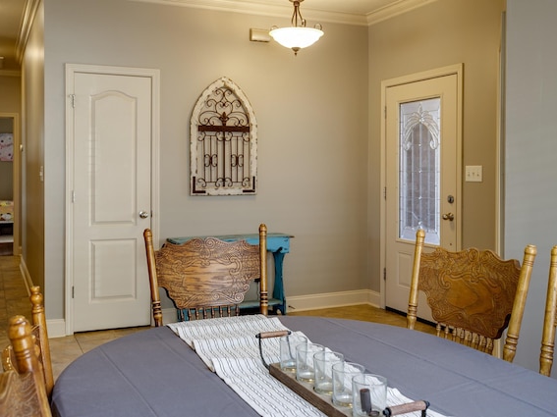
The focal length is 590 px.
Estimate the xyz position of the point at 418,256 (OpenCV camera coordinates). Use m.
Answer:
(0.50, 0.17, 2.14)

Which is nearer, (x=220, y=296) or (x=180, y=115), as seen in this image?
(x=220, y=296)

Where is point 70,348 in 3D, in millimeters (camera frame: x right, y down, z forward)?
(-1505, 1015, 4260)

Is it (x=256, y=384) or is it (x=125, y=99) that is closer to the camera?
(x=256, y=384)

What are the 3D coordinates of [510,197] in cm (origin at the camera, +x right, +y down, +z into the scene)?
(114, -5, 296)

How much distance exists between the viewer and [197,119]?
494cm

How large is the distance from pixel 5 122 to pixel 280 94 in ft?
30.2

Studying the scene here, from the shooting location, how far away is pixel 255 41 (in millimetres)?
5177

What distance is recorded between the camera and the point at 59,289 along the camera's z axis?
463 cm

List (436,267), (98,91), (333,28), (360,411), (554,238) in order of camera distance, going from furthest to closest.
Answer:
(333,28)
(98,91)
(554,238)
(436,267)
(360,411)

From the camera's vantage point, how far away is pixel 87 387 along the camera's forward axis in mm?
1443

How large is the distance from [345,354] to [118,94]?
361 centimetres

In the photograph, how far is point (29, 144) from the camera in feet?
21.7

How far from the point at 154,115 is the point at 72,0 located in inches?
41.8

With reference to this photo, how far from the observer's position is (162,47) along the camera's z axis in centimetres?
485

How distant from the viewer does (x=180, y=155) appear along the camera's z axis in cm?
495

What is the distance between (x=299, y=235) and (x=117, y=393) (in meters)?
4.09

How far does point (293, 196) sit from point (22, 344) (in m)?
4.45

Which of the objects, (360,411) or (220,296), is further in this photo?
(220,296)

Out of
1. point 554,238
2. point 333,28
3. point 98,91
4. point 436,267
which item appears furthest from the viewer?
point 333,28

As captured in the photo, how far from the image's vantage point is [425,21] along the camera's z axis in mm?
4911

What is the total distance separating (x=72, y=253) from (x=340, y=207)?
7.99 ft

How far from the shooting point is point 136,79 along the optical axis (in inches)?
188
